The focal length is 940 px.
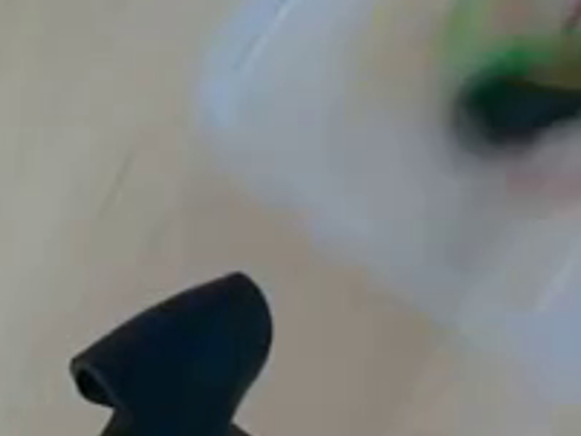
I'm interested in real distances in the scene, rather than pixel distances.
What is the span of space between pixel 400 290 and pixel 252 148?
0.211ft

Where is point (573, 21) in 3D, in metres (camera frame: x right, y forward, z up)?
(0.083, 0.321, 0.059)

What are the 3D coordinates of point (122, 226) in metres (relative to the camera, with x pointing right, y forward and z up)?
(-0.053, 0.297, -0.003)

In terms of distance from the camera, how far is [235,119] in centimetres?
30.4

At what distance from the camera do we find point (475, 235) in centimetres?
31.5

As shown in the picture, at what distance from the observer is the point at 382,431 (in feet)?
1.014

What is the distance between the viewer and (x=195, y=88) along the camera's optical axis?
302 millimetres

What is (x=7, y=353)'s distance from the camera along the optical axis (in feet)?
0.948

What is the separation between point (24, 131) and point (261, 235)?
0.082m

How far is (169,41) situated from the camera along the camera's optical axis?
0.301 m

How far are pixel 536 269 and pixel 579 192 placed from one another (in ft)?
0.089

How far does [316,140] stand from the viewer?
0.308m

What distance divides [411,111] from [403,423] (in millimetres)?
98

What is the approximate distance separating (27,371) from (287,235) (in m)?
0.094

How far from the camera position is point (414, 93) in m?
0.313

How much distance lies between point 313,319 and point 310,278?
0.013 metres

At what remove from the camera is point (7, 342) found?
0.949 feet

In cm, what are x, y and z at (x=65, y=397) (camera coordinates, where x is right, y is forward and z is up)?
(-7.2, 29.2, -5.8)
